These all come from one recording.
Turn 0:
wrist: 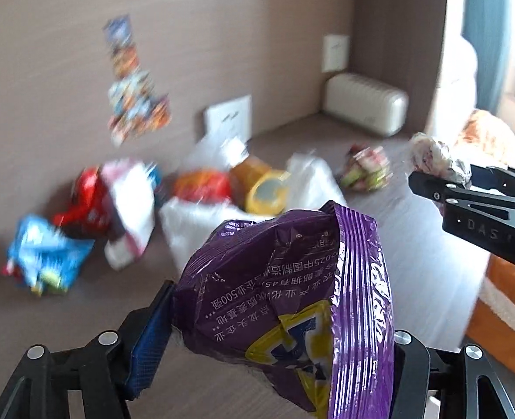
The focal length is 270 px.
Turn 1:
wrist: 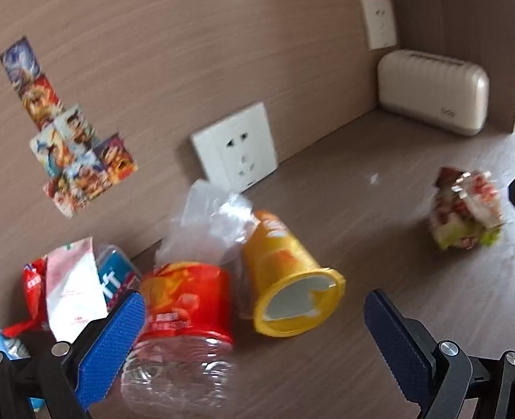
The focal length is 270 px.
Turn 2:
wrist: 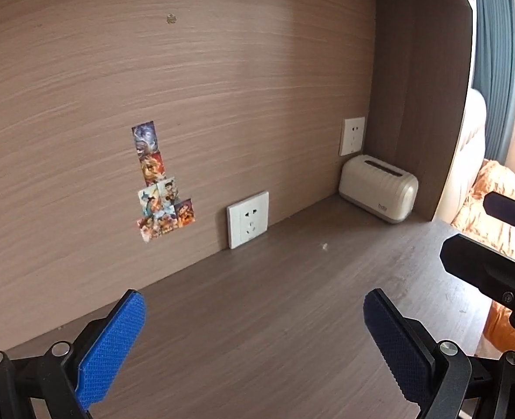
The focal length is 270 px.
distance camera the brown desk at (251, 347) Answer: 0.310 meters.
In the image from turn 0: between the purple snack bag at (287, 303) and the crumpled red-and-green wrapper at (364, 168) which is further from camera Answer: The crumpled red-and-green wrapper.
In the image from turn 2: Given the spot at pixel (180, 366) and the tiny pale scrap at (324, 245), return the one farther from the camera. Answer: The tiny pale scrap at (324, 245).
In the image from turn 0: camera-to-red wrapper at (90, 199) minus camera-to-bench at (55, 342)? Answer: 0.080 meters.
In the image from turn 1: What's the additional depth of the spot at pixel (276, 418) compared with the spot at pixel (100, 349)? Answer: 0.056 meters.
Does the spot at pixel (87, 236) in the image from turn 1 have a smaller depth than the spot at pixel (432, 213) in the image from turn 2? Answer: Yes.
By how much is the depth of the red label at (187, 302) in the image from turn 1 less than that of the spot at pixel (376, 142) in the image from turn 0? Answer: 0.339 meters.
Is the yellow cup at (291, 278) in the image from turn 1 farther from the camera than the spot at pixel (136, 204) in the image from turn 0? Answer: No.
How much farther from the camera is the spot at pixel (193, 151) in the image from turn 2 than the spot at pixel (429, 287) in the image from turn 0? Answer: 0.101 meters.
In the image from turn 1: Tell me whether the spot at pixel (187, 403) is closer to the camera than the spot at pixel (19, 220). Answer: Yes.
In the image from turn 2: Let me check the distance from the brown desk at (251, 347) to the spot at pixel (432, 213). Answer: 0.507 meters.
